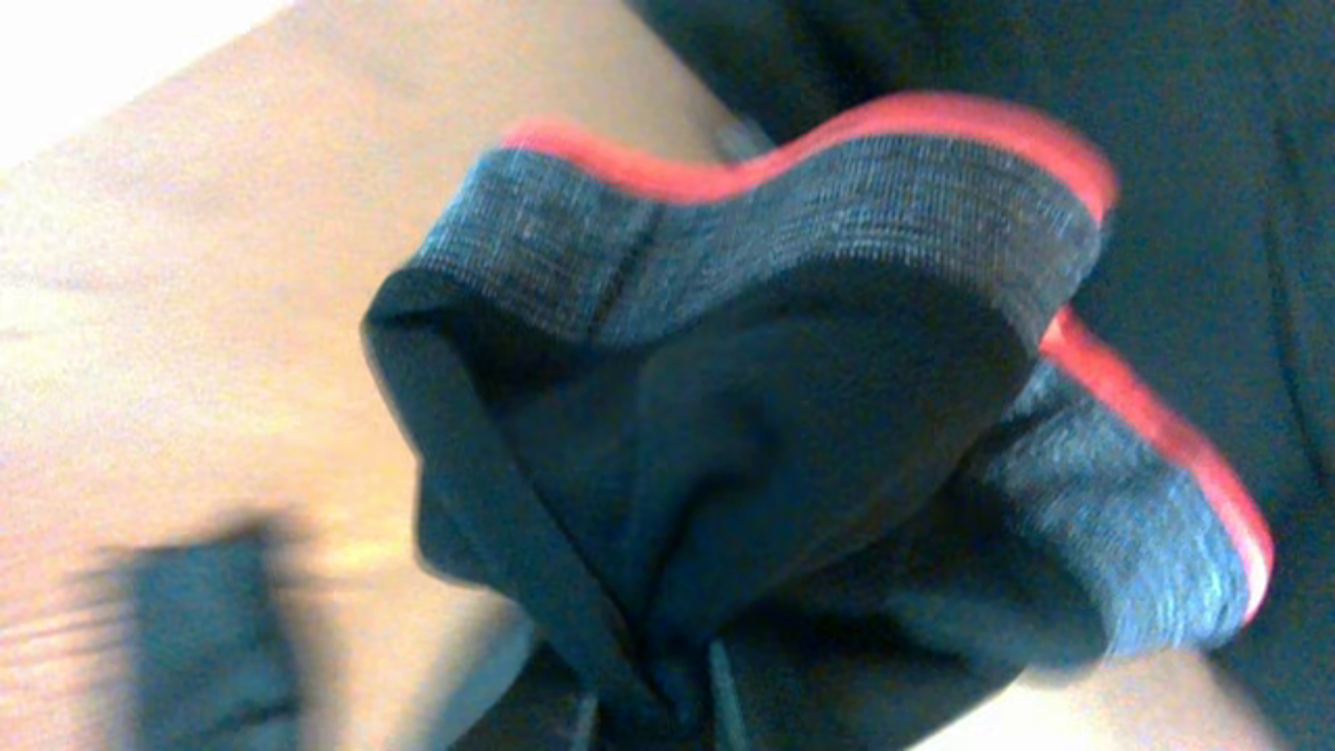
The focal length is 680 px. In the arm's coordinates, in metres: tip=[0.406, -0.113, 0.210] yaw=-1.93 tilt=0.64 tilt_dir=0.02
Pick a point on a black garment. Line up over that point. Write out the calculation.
Black garment: at (1194, 82)
Where the gripper would land: (793, 524)
Offset right in the picture ≈ 0.160 m
Offset up in the picture ≈ 0.172 m
Picture right, in the arm's axes = (cos(yaw), sin(yaw)) = (cos(-1.93), sin(-1.93)) = (-0.352, -0.936)
Picture up, in the arm's axes = (-sin(yaw), cos(yaw)) = (0.936, -0.352)
Move = offset right × picture right + offset up × picture up = 0.160 × (-0.352, -0.936) + 0.172 × (0.936, -0.352) = (0.105, -0.210) m
Target = tip + move = (0.406, -0.113) + (0.105, -0.210) = (0.511, -0.323) m
Length of the move = √(0.105² + (-0.210)²) = 0.235 m
Lined up before moving (within 0.02 m)? 0.235 ≥ 0.02, so no
